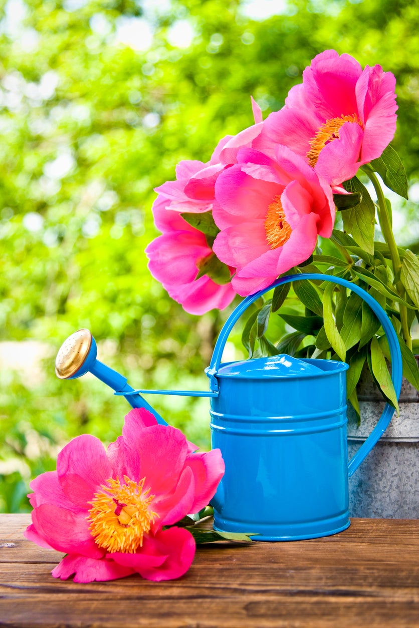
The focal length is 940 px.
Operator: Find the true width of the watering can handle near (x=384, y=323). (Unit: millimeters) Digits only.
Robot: 131
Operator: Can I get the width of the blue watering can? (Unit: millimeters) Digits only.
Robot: 220
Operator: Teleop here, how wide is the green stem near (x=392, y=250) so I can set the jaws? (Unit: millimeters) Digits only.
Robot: 7
